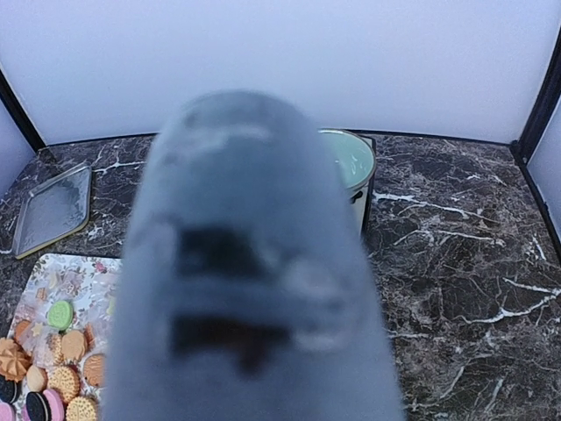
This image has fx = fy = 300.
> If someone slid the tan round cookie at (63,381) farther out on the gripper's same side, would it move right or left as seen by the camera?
left
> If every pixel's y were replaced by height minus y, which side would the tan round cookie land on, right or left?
left
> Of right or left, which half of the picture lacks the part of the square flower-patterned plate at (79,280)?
right
